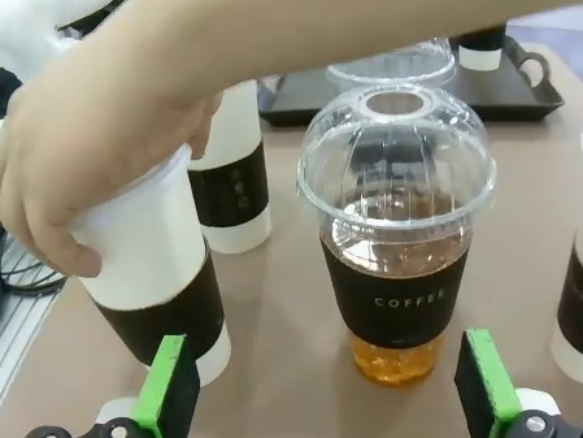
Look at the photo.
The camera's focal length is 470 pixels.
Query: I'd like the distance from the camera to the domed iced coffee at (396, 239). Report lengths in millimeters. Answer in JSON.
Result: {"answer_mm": 176}
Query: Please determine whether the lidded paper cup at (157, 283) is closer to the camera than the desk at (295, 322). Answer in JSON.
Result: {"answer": true}
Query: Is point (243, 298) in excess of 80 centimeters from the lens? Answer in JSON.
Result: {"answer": false}
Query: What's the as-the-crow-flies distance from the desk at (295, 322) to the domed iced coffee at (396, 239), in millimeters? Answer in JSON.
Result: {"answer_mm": 172}
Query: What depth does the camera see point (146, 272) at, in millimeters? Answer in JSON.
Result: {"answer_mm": 221}
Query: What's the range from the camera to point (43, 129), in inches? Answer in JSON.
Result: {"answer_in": 6.3}
